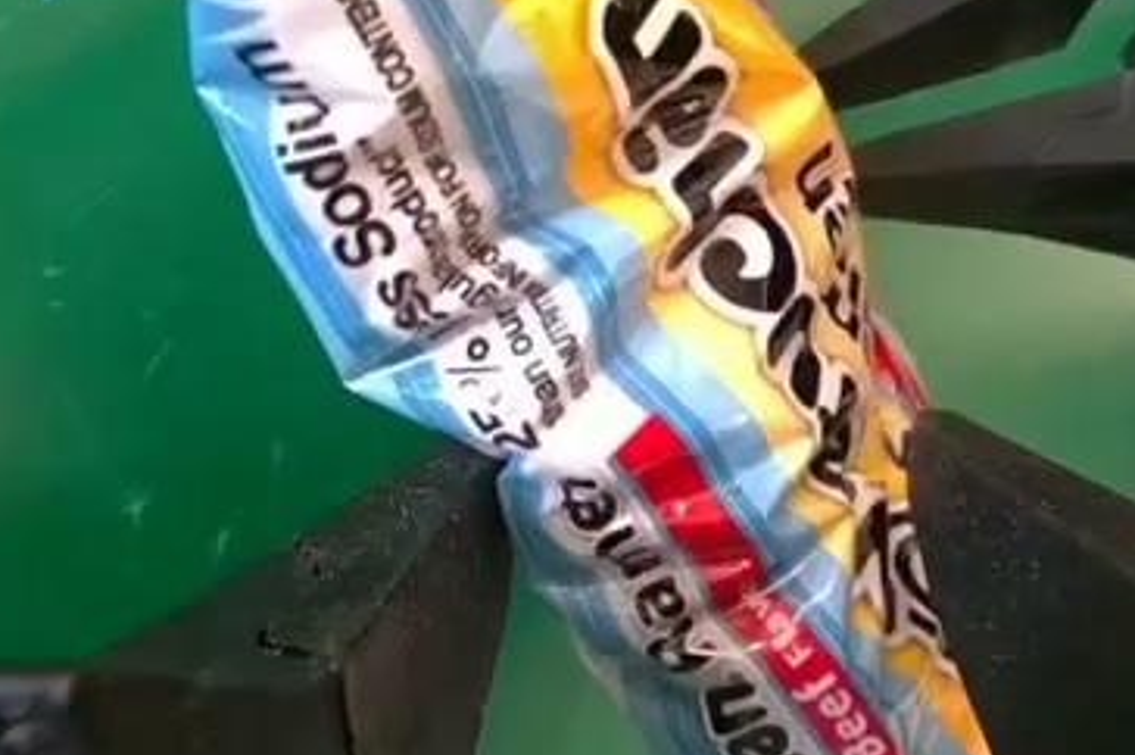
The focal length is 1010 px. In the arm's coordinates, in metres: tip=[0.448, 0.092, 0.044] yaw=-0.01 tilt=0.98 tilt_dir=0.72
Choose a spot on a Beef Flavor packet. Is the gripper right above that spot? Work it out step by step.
Beef Flavor packet: pixel (650, 332)
Spot straight below the gripper: (719, 454)
Offset right in the picture ≈ -0.013 m
Offset up in the picture ≈ 0.012 m
Picture right, in the arm's axes = (cos(yaw), sin(yaw)) = (cos(-0.01), sin(-0.01)) = (1.000, -0.010)
Picture up, in the arm's axes = (-sin(yaw), cos(yaw)) = (0.010, 1.000)
Move = offset right × picture right + offset up × picture up = -0.013 × (1.000, -0.010) + 0.012 × (0.010, 1.000) = (-0.013, 0.012) m
New position = tip + move = (0.448, 0.092) + (-0.013, 0.012) = (0.435, 0.104) m
Length of the move = √((-0.013)² + 0.012²) = 0.018 m
Lined up (within 0.02 m)? 0.018 < 0.02, so yes
